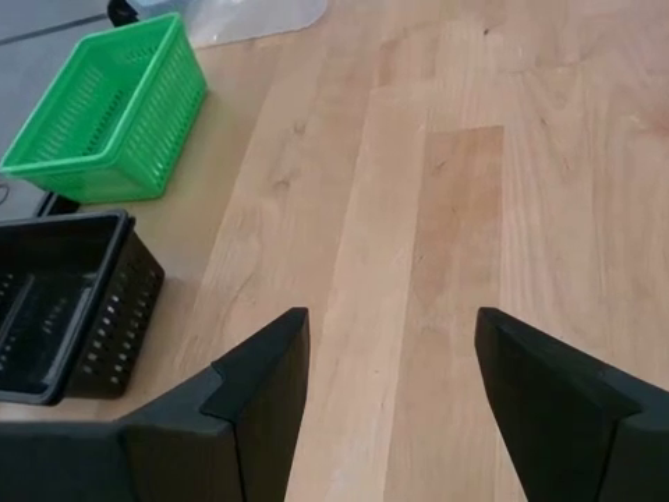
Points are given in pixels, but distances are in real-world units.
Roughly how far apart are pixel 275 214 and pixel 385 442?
0.539ft

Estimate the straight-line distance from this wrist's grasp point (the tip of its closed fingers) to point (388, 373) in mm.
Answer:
122

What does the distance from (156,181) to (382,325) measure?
21.7cm

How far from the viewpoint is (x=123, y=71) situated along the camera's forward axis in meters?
0.416

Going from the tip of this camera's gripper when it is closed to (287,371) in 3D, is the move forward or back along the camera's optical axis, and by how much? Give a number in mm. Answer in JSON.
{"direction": "back", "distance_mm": 25}

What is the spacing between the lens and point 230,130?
1.224 feet

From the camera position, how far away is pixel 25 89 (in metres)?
2.703

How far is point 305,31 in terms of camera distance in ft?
1.330

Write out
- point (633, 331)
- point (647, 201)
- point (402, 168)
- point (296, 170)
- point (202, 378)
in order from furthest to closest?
point (296, 170), point (402, 168), point (647, 201), point (633, 331), point (202, 378)

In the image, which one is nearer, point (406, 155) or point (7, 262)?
point (406, 155)

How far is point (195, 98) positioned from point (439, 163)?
0.758 feet

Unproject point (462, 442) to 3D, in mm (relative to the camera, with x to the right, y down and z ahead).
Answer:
(56, 84, 195)

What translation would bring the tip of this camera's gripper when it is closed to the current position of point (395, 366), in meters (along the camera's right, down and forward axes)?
(0.015, 0.037, 0.115)

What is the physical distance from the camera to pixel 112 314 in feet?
0.854

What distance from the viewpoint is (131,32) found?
1.256 ft

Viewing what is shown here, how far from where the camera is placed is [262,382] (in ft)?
0.231

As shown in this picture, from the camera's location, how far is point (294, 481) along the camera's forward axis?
213mm

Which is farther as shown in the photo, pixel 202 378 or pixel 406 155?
pixel 406 155

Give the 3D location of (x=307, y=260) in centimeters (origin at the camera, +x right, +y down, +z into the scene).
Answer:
(-1.6, 0.6, 27.8)

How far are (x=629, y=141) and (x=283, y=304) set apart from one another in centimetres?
21.3

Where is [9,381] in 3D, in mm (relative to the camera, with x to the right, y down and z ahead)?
(-217, 87, 307)

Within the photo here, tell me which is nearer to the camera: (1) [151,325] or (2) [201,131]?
(1) [151,325]

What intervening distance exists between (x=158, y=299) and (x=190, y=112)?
0.558 feet

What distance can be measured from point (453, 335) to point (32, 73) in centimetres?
337.1

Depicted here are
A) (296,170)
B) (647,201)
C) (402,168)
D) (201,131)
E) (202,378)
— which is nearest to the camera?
(202,378)

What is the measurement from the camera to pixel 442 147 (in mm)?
284

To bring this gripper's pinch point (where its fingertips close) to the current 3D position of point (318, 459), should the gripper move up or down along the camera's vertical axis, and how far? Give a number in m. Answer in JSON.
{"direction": "down", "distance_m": 0.079}
